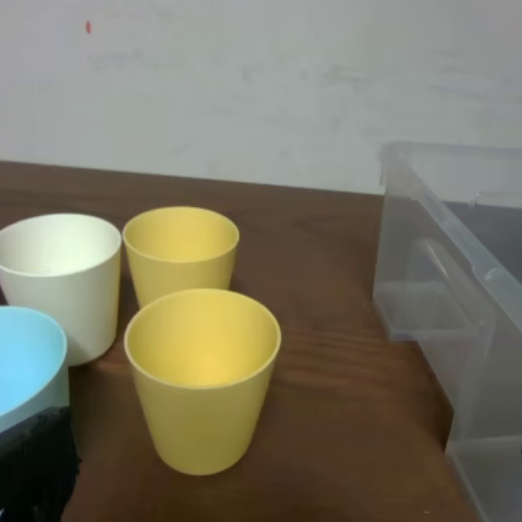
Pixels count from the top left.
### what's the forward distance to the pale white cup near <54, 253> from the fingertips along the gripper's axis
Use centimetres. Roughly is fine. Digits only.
22

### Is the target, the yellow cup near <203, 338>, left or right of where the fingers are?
left

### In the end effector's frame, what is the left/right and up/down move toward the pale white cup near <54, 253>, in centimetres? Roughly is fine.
left: 16, then down: 7

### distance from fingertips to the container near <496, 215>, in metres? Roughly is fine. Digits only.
0.37

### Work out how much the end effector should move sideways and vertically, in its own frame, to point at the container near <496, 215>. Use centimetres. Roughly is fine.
right: 18, then down: 7

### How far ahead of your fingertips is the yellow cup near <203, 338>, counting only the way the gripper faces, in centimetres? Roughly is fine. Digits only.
16

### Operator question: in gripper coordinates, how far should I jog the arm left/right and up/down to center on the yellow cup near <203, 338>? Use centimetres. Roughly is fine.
left: 5, then down: 9

